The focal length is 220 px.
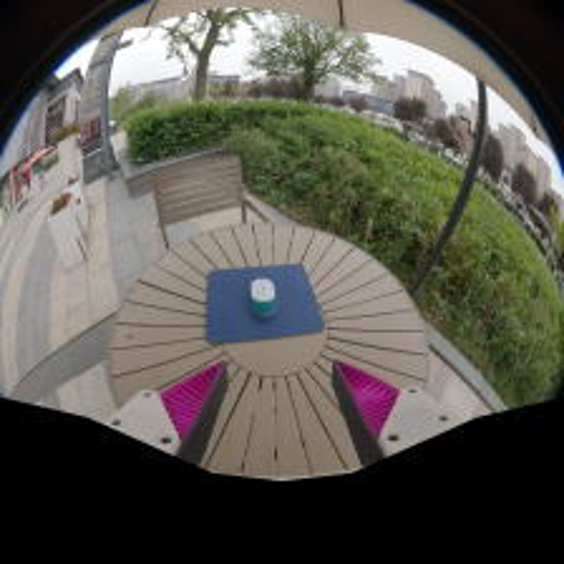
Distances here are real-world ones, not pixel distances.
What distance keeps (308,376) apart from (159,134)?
3355 mm

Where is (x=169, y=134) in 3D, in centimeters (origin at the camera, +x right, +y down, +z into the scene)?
(-160.1, -208.6, 229.3)

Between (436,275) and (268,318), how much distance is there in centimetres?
143.5

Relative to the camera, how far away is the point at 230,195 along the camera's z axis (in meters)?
1.073

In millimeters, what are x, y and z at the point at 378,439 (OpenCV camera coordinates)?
(39, 63, 64)

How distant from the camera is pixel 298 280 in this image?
566 mm

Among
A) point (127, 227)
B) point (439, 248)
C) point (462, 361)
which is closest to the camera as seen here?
point (439, 248)

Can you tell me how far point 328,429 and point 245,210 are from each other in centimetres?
108.5

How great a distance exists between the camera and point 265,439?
0.305m

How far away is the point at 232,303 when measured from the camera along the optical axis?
49.5cm

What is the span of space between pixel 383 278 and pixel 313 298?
24.9 cm

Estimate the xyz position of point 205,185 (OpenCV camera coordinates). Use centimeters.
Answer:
(-38.8, -48.4, 98.8)

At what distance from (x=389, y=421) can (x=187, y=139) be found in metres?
3.542

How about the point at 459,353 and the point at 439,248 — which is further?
the point at 459,353

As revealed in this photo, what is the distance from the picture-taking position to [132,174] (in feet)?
6.861

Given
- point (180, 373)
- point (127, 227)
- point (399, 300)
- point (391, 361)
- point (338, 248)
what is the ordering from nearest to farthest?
point (180, 373) < point (391, 361) < point (399, 300) < point (338, 248) < point (127, 227)

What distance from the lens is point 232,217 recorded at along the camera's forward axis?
206.1 centimetres

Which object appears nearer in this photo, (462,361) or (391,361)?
(391,361)

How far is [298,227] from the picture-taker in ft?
2.426

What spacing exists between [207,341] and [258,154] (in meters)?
2.394

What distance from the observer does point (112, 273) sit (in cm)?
142.0

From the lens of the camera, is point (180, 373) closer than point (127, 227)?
Yes

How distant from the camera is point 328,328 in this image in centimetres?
48.3
